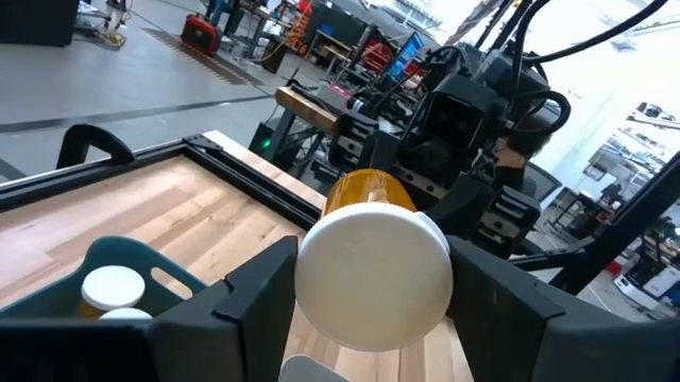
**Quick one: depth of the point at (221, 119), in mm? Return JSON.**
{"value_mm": 3349}

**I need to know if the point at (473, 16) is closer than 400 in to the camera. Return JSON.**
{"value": true}

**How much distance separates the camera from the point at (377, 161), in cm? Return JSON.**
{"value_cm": 27.8}

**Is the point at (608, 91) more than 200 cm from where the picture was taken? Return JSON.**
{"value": true}

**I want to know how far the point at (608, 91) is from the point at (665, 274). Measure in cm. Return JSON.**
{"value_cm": 259.9}

